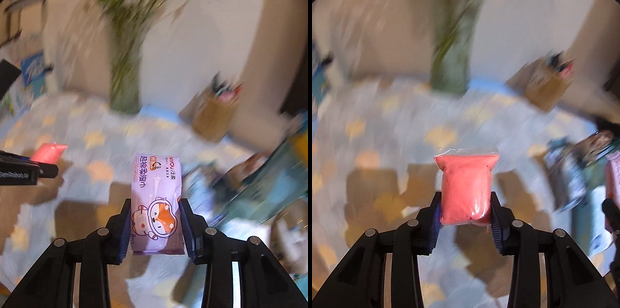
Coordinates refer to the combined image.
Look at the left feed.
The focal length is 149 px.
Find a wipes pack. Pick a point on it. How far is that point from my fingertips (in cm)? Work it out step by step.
Where the fingertips would meet: pixel (156, 202), depth: about 12.9 cm
Wipes pack: pixel (155, 186), depth: about 11.9 cm
Forward = object depth - fingertip depth = 11.9 - 12.9 = -1.0 cm
Right of the fingertips: about 0.0 cm
Down from the fingertips: about -1.5 cm
Distance = sqrt(forward^2 + right^2 + down^2) = sqrt((-1.0)^2 + 0.0^2 + (-1.5)^2) = 1.8 cm
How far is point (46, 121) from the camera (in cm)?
35.2
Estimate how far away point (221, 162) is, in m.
0.326
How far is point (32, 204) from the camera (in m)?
0.199
